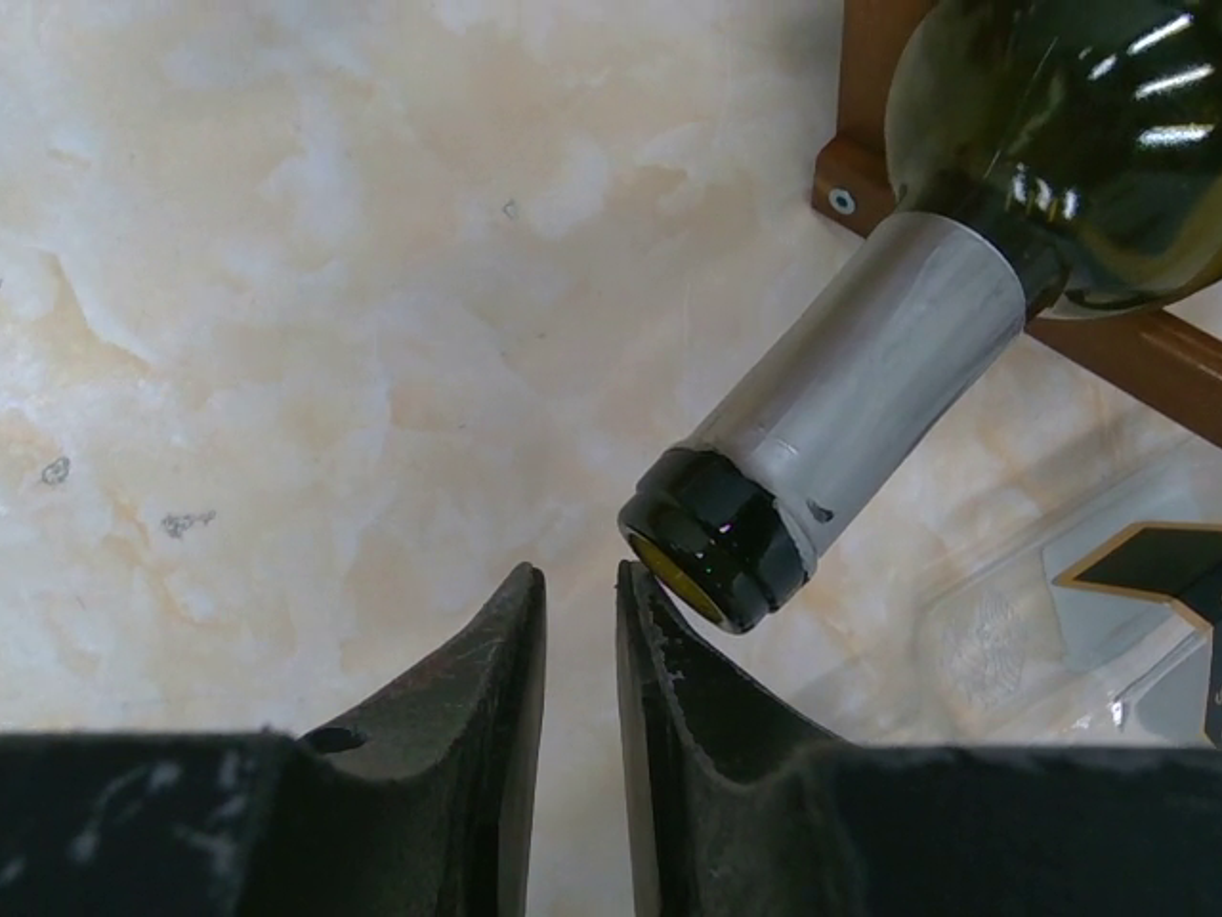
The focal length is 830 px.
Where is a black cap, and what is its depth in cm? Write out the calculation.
Pixel: (701, 524)
Edge pixels: (643, 476), (787, 599)
Size in pixels = √((787 - 643)² + (599 - 476)²) = 189 px
Physical size ≈ 2.8 cm
Distance = focal length × physical size / size in pixels = 830 × 2.8 / 189 = 12.3 cm
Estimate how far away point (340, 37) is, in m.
0.17
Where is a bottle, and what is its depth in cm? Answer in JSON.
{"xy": [1123, 134], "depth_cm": 12.2}
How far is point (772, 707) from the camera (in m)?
0.08
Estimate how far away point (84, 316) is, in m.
0.16
